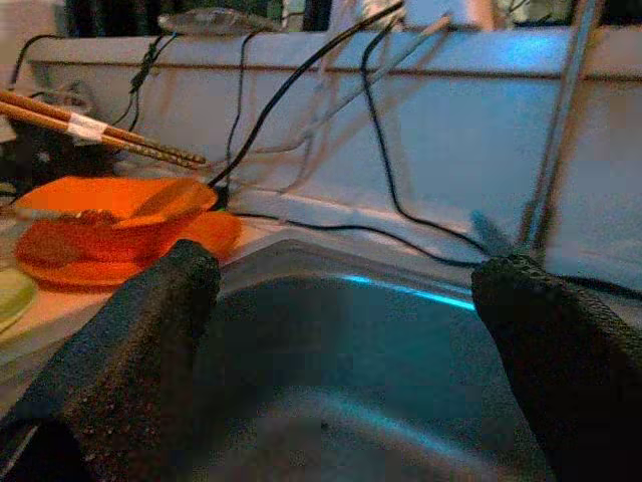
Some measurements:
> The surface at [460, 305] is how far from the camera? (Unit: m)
Estimated at 0.353 m.
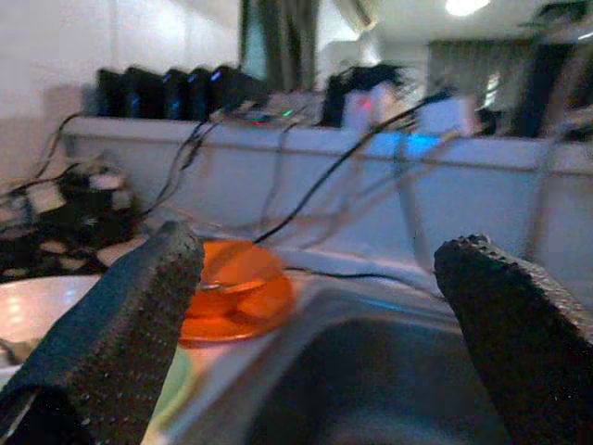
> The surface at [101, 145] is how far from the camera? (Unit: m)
Estimated at 0.769 m.
